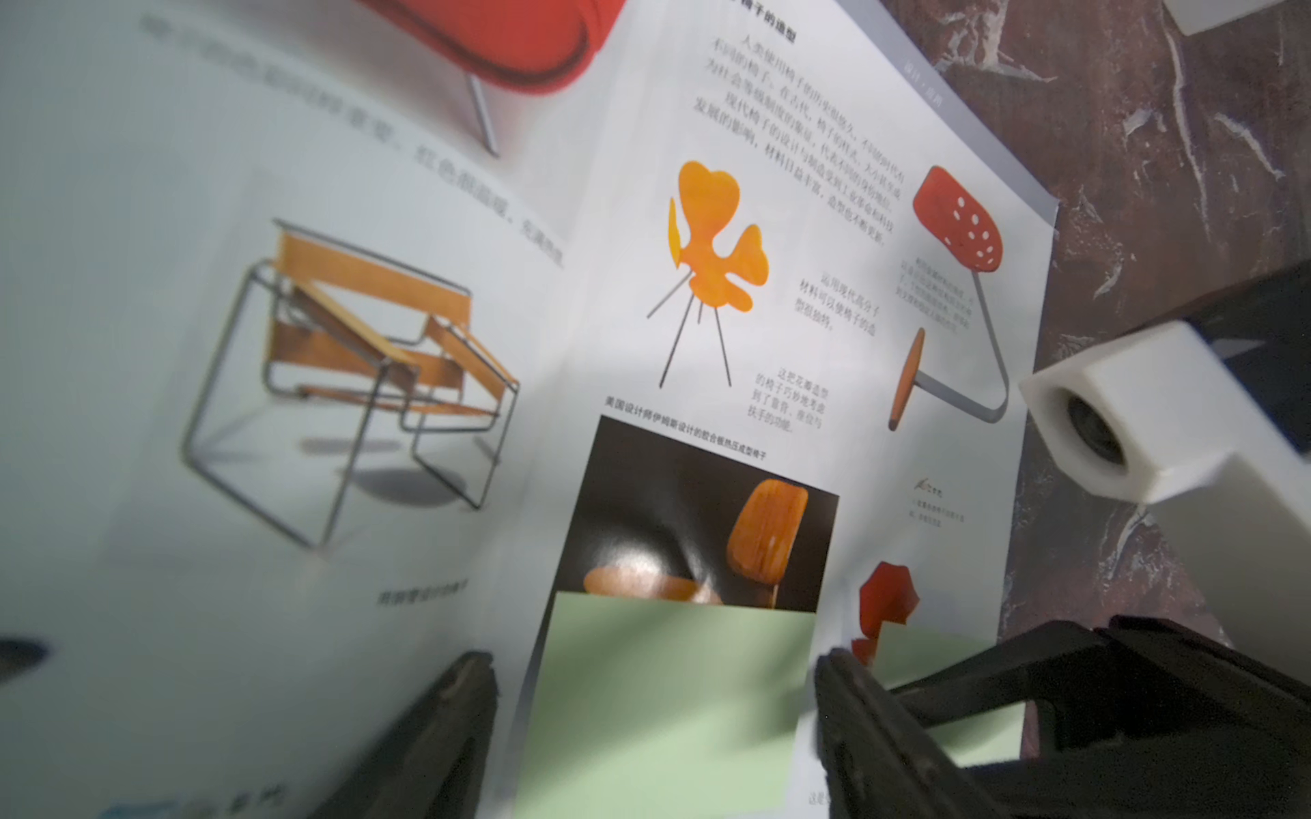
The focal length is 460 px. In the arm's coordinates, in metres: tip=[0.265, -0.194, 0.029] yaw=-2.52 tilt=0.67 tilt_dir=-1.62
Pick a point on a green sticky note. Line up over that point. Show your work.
Green sticky note: at (667, 716)
Going straight down, the gripper lands at: (621, 632)
Offset right in the picture ≈ 0.013 m
Offset up in the picture ≈ -0.022 m
Picture right, in the arm's axes = (cos(yaw), sin(yaw)) = (cos(-2.52), sin(-2.52)) = (-0.813, -0.582)
Picture up, in the arm's axes = (-sin(yaw), cos(yaw)) = (0.582, -0.813)
Move = offset right × picture right + offset up × picture up = 0.013 × (-0.813, -0.582) + (-0.022) × (0.582, -0.813) = (-0.023, 0.010) m
New position = tip + move = (0.265, -0.194) + (-0.023, 0.010) = (0.242, -0.184) m
Length of the move = √((-0.023)² + 0.010²) = 0.025 m
Lined up before moving (within 0.02 m)? 0.025 ≥ 0.02, so no
